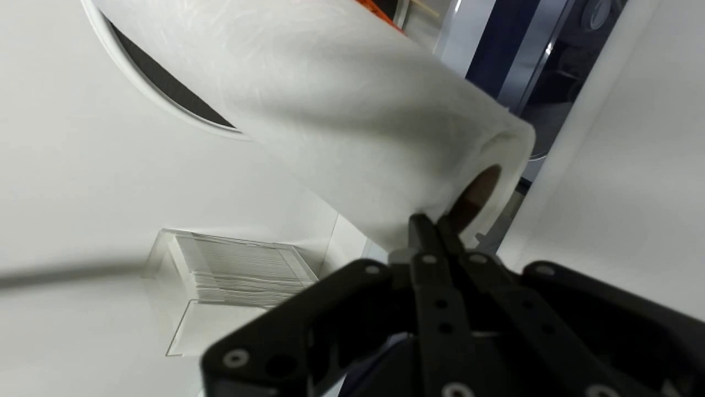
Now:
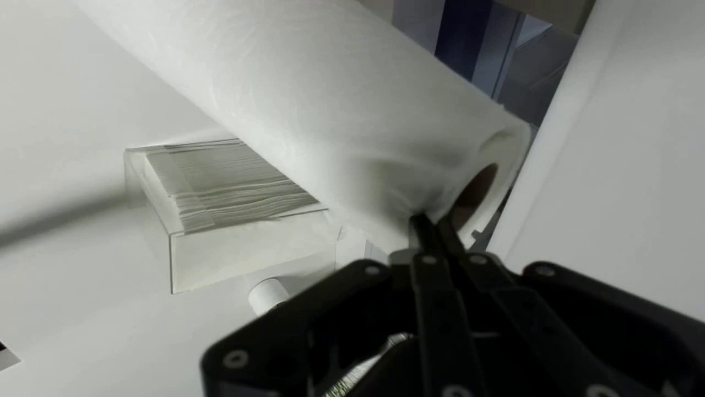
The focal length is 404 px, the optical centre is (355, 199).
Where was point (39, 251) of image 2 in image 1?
[53, 297]
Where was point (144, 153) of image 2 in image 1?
[174, 234]
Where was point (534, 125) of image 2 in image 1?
hidden
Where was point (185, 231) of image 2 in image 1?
[199, 301]
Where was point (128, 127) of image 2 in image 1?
[173, 212]
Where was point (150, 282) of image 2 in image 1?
[123, 353]
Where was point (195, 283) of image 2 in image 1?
[189, 350]
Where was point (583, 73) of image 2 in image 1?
[514, 244]
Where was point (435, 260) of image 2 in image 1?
on the gripper
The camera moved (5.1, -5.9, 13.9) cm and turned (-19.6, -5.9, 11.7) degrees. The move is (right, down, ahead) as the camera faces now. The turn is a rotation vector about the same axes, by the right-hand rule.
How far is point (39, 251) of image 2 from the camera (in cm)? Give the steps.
Match in image 1: (53, 297)
Lens distortion: small
With the camera's turn undone = (53, 297) rotated by (19.6, 5.9, -11.7) degrees = (134, 205)
Disparity in x = 134 - 39 = 95 px
Pixels from centre = 134 - 355 = -221 px
Depth = (focal length * move right - pixels from centre * move ahead) / disparity = (404 * 5.1 - (-221) * 13.9) / 95 = (2060.4 - (-3071.9)) / 95 = 5132.3 / 95 = 54.0 cm
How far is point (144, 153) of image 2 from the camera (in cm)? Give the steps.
Match in image 1: (174, 234)
Lens distortion: small
With the camera's turn undone = (174, 234) rotated by (19.6, 5.9, -11.7) degrees = (216, 127)
Disparity in x = 216 - 144 = 72 px
Pixels from centre = 216 - 355 = -139 px
Depth = (focal length * move right - pixels from centre * move ahead) / disparity = (404 * 5.1 - (-139) * 13.9) / 72 = (2060.4 - (-1932.1)) / 72 = 3992.5 / 72 = 55.5 cm
